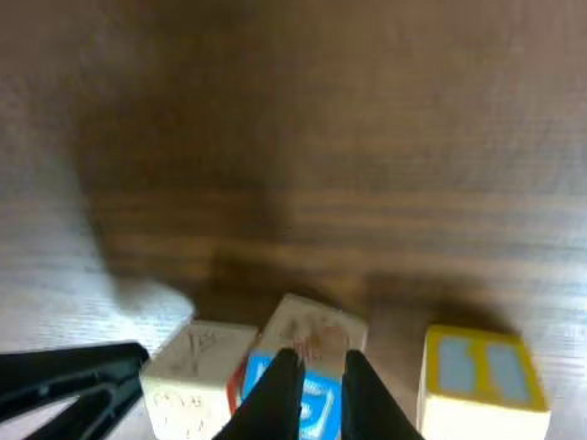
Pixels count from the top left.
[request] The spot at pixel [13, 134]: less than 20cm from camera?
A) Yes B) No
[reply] A
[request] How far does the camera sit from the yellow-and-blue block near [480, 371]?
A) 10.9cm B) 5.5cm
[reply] A
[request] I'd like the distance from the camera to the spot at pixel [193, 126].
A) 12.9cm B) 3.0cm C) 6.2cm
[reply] A
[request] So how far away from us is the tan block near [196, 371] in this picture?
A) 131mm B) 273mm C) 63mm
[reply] A
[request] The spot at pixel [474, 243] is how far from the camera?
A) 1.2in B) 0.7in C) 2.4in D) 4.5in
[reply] D
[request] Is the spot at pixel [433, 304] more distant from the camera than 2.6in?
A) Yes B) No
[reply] A
